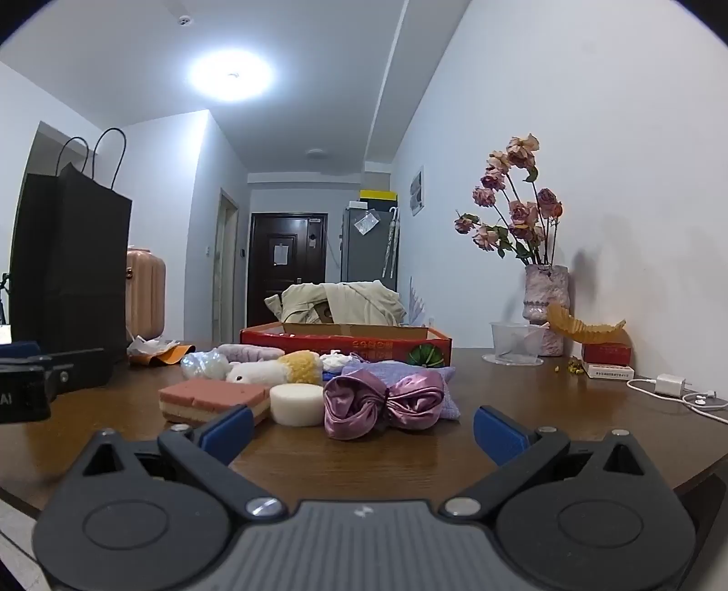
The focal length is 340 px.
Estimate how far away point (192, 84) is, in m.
2.089
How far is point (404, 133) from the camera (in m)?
3.012
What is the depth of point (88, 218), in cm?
38.6
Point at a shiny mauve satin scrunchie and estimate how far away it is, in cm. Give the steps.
Pixel: (355, 398)
Edges: (325, 408), (444, 392)
Span in the image = √((444 - 325)² + (408 - 392)²) = 120 px
True span ≈ 11.3 cm
Distance = focal length · true span / span in the image = 340 · 11.3 / 120 = 32.0 cm
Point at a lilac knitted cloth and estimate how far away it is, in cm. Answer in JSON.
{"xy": [390, 372], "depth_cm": 40.1}
